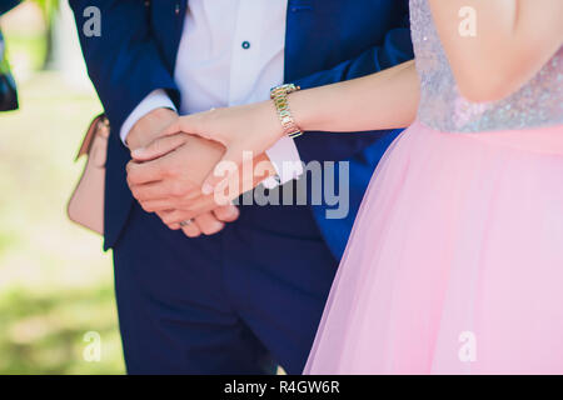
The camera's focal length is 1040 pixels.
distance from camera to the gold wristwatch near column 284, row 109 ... 1.3 m
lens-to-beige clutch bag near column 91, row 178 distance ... 1.5 m
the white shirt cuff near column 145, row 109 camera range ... 1.4 m
